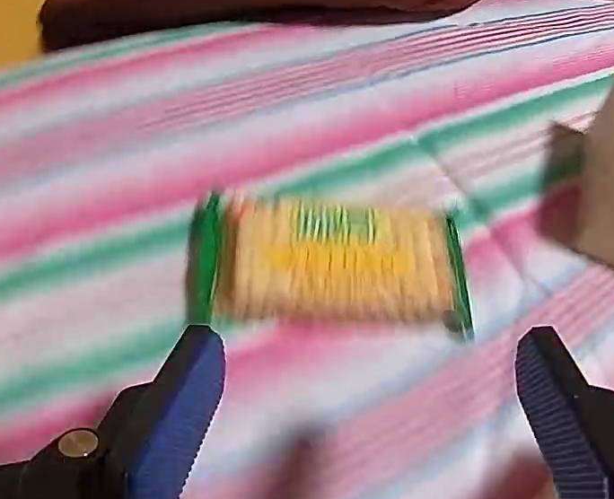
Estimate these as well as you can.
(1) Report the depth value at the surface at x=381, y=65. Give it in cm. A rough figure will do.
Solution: It's 30 cm away.
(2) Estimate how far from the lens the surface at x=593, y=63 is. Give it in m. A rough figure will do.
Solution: It's 0.34 m away.
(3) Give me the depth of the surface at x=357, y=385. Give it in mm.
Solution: That's 192 mm.
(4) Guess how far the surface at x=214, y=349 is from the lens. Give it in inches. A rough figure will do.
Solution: 5 in or so.
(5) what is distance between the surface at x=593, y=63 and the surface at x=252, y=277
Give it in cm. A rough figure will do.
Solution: About 30 cm apart.
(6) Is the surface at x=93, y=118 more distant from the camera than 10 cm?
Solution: Yes.
